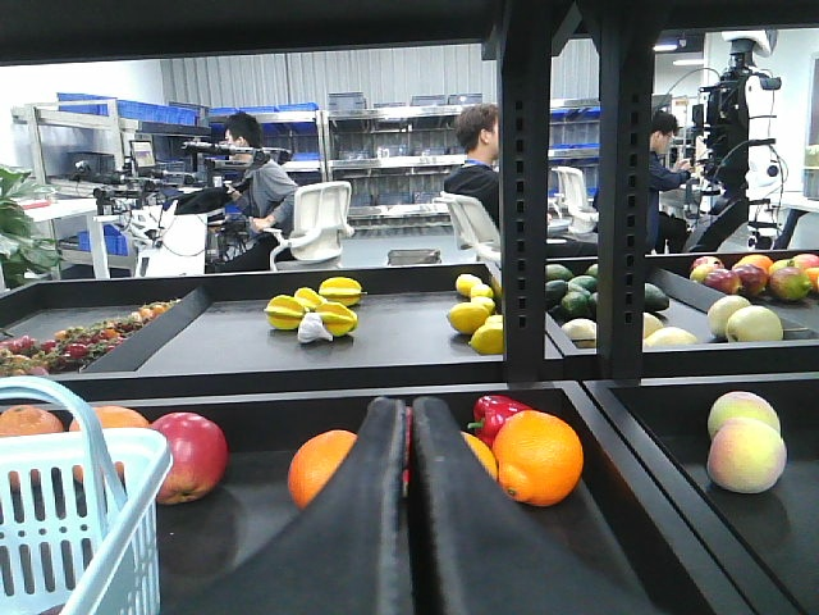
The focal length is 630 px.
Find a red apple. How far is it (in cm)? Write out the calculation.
Position in the image: (197, 441)
Opposite edges: (188, 413), (194, 500)
Apparent size = sqrt((194 - 188)^2 + (500 - 413)^2) = 87 px
True size: about 9.4 cm
Distance from the camera = focal length * true size / apparent size = 630 * 9.4 / 87 = 68.1 cm
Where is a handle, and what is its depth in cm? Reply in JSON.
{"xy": [32, 387], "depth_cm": 37.5}
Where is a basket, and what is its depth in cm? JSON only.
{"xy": [78, 541], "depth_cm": 53.6}
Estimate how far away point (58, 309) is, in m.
1.630
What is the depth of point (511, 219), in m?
0.795
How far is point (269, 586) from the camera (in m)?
0.061
